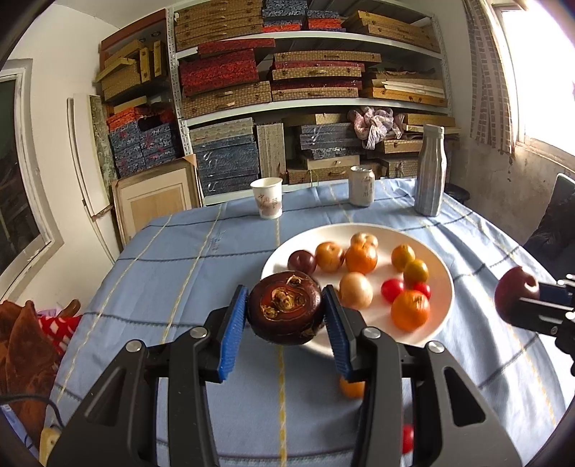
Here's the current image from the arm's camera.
Give the depth of the point at (304,60) relative to the camera.
Its depth is about 40.4 in.
Checking: how far is the desk near (172,269) from my camera right now?
Approximately 14.7 in.
camera to the shallow white plate near (440,305) distance pls
Approximately 8.1 in.
Let me know the depth of the point at (193,166).
Approximately 46.0 in.
How far is the shallow white plate near (440,305) from the desk near (172,269)?
It's about 16.9 in.
